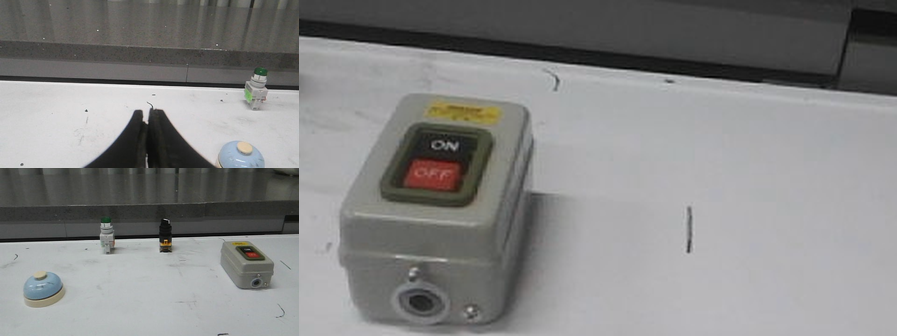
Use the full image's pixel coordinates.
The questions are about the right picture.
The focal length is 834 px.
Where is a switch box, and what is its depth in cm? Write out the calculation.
Pixel: (436, 207)
Opposite edges: (344, 201), (523, 221)
Span in pixels = √((523 - 344)² + (221 - 201)²) = 180 px
True span ≈ 6.8 cm
Depth = focal length × true span / span in pixels = 834 × 6.8 / 180 = 31.5 cm
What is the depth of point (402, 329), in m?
0.320
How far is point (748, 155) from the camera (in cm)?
45.7
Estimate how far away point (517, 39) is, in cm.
52.1
